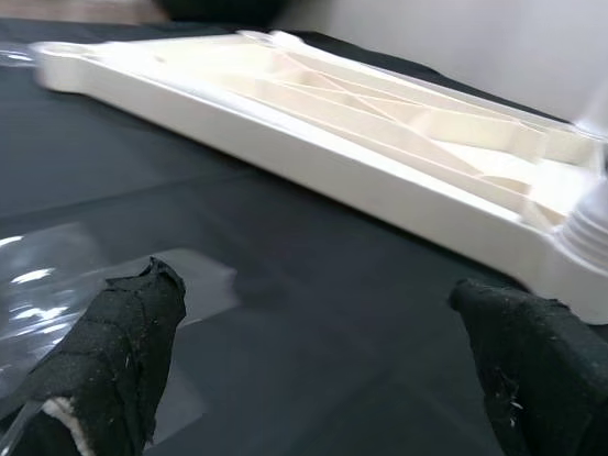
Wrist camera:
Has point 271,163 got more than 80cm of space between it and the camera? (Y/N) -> N
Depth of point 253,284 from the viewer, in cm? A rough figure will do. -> roughly 22cm
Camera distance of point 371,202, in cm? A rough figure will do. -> roughly 29cm
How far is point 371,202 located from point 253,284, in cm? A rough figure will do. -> roughly 11cm
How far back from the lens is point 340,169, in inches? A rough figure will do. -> roughly 11in
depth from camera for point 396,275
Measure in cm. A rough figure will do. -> roughly 25cm
